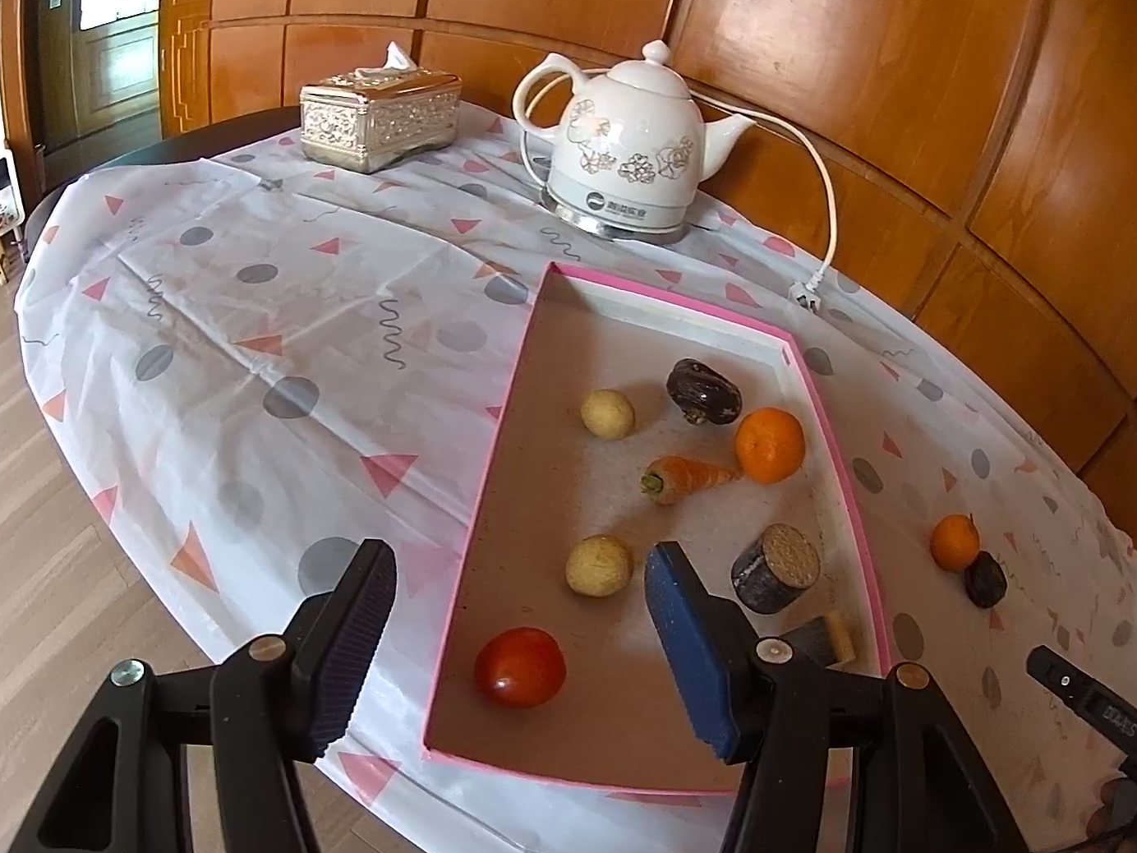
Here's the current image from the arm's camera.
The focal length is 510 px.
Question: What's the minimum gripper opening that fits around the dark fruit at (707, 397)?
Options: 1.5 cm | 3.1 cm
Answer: 3.1 cm

